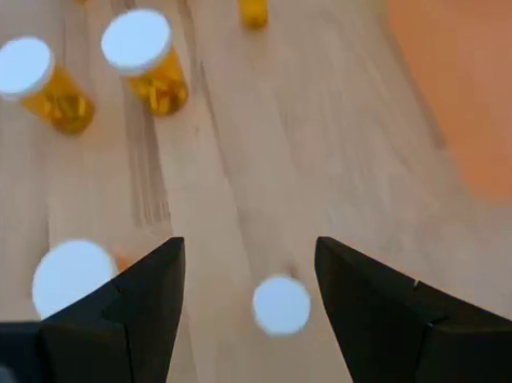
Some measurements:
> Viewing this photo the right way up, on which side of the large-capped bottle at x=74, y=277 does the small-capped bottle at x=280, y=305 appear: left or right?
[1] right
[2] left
[1]
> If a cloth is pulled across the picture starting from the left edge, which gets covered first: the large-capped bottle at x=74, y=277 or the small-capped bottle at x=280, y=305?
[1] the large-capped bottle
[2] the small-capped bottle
[1]
